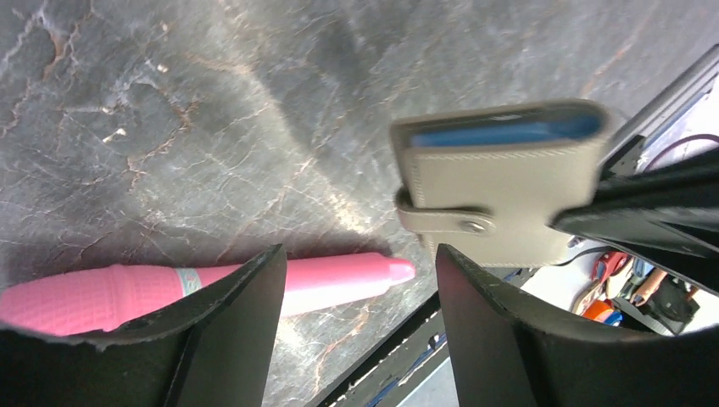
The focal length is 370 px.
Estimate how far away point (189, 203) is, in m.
0.182
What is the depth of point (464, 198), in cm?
15.7
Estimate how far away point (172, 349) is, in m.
0.061
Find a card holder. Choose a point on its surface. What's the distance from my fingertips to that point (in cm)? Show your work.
Where the fingertips would meet: at (360, 250), depth: about 14.9 cm
Card holder: at (482, 195), depth: about 15.4 cm
Forward = object depth - fingertip depth = 15.4 - 14.9 = 0.5 cm
Right of the fingertips: about 5.1 cm
Down from the fingertips: about -2.2 cm
Total distance = sqrt(forward^2 + right^2 + down^2) = sqrt(0.5^2 + 5.1^2 + (-2.2)^2) = 5.6 cm
